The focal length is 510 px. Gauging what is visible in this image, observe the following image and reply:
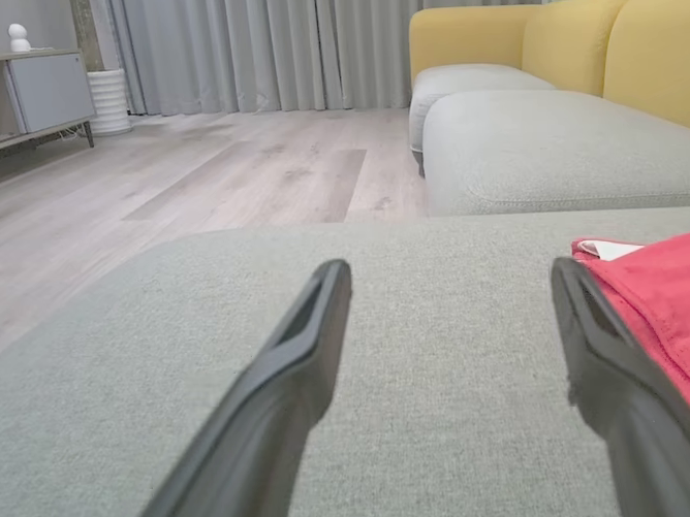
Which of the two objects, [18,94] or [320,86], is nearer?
[18,94]

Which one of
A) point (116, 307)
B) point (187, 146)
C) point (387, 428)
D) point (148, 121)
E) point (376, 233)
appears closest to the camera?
point (387, 428)

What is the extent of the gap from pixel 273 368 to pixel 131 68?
4.179 meters

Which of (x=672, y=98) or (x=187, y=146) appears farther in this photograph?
(x=187, y=146)

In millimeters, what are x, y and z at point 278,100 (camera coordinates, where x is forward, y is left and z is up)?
(3763, 468, 1143)

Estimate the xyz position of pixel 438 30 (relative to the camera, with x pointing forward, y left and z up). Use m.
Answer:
(2.808, -0.527, 1.316)

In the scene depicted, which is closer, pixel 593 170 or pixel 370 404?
pixel 370 404

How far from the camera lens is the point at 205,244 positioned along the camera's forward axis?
1.705 ft

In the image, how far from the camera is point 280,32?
140.20 inches

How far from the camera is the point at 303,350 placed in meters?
0.080

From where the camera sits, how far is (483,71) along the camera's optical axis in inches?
85.46

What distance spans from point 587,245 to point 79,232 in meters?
1.703

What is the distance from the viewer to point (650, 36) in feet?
3.956

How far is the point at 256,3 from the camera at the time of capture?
3.503 meters

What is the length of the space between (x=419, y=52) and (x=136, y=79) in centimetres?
206.2

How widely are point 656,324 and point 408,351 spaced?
0.454 feet

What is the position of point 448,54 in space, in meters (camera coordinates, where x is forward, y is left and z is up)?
(2.820, -0.590, 1.185)

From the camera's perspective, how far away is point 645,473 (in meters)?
0.063

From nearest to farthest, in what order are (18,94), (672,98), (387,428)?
(387,428), (672,98), (18,94)

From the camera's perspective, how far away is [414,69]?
297.6 centimetres

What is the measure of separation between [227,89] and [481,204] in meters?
3.428

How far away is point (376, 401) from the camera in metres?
0.268

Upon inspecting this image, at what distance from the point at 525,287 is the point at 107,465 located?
0.260m
